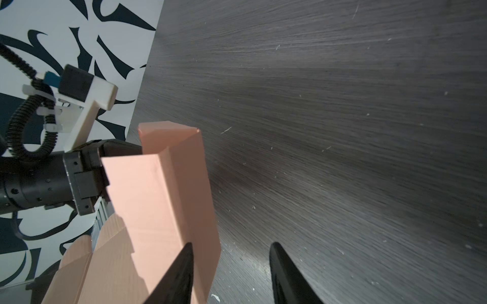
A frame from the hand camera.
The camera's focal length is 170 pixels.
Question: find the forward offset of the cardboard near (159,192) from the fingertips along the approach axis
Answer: 11 mm.

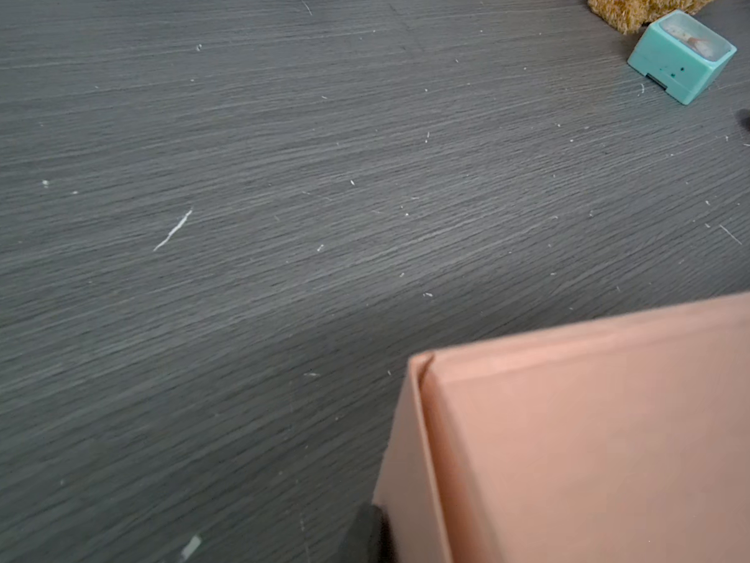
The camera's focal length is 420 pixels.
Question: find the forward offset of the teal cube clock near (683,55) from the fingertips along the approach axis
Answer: 294 mm.

